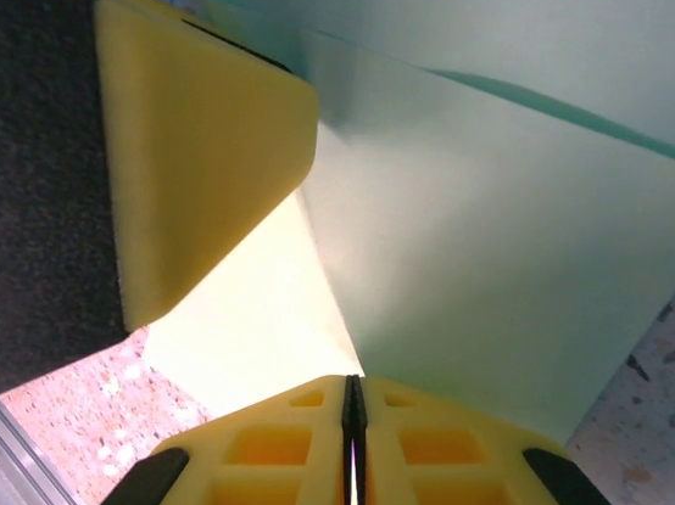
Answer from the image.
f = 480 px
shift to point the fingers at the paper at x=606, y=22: 3.2 cm right, then 6.8 cm up
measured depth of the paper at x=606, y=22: 6.1 cm
